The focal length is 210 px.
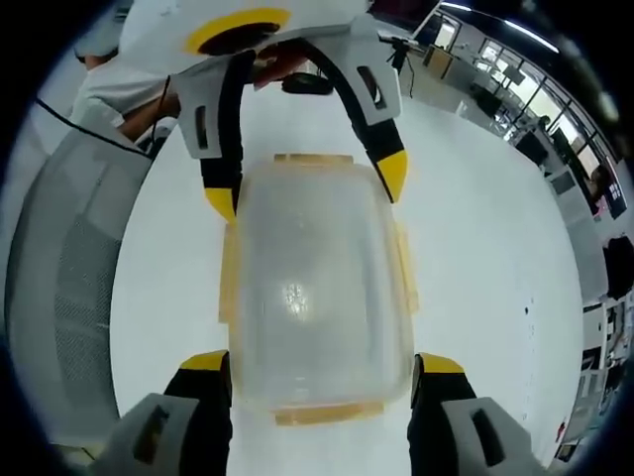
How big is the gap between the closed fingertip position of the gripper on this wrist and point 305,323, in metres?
0.023

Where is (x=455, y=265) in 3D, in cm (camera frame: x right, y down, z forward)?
(16.2, 1.3, 20.8)

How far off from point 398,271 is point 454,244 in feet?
0.418

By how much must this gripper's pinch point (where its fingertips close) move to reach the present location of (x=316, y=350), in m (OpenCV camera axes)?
(-0.012, 0.009, 0.002)

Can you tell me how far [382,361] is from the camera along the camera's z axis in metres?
0.127

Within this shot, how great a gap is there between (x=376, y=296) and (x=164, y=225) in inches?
9.22

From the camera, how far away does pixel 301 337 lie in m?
0.132

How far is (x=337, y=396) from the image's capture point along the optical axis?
0.382ft

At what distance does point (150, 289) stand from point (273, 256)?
5.93 inches

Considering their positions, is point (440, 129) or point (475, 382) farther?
point (440, 129)

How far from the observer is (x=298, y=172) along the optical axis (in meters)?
0.164

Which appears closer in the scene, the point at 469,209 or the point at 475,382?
the point at 475,382

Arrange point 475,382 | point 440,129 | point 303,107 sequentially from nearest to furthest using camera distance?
point 475,382, point 303,107, point 440,129

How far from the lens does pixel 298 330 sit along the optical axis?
0.134 m

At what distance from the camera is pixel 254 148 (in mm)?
243

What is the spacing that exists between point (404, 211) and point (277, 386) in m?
0.216

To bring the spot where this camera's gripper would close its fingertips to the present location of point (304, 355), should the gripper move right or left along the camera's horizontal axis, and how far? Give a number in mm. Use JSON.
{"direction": "left", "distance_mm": 20}

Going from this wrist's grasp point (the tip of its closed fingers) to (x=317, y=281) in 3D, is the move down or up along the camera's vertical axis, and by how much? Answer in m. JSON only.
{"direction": "up", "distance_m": 0.036}

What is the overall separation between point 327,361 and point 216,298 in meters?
0.114

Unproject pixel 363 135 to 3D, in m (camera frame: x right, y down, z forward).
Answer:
(0.024, -0.064, 0.098)

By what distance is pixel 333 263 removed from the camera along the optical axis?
0.505ft

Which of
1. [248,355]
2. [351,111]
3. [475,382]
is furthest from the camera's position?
[475,382]

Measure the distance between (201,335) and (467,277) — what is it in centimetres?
29.3

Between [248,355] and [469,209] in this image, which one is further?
[469,209]

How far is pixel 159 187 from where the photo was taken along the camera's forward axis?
0.695 feet

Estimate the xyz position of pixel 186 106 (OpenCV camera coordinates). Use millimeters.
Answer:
(-70, -79, 74)

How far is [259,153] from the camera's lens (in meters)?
0.240
